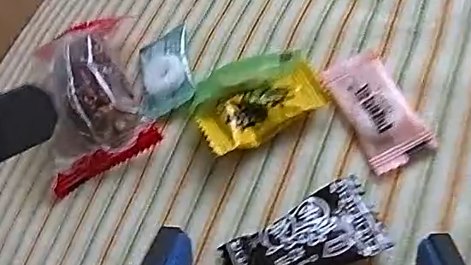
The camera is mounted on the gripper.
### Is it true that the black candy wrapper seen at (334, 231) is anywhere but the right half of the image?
no

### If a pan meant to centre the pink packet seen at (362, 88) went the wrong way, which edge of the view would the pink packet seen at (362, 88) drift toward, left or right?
right

